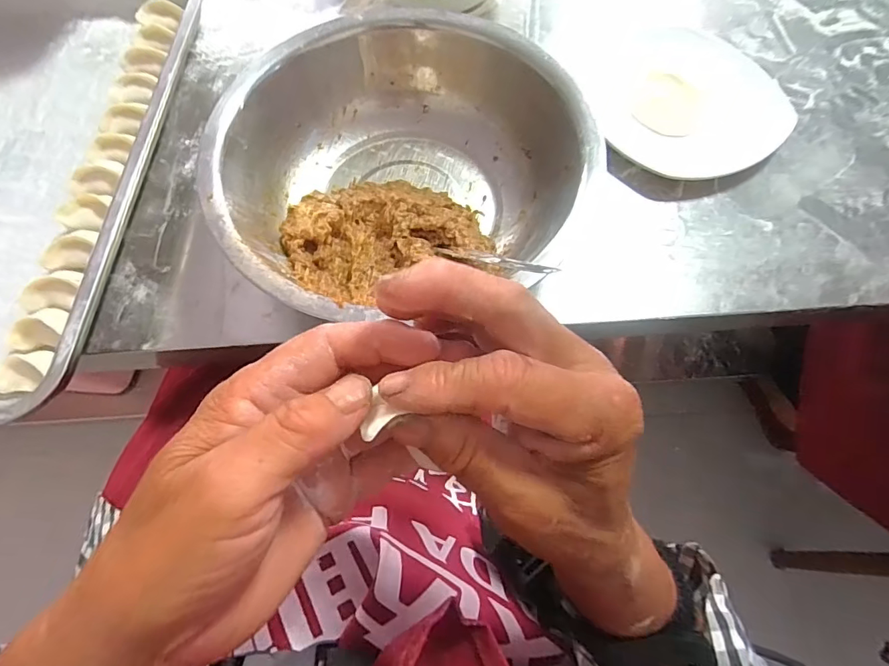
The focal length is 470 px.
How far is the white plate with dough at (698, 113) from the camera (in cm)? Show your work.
Edges: (597, 107), (795, 109)
Actual size ≈ 18.8 cm
Size in pixels = √((795 − 597)² + (109 − 107)²) = 198 px
Distance = focal length × actual size ÷ size in pixels = 470 × 18.8 ÷ 198 = 44.6 cm
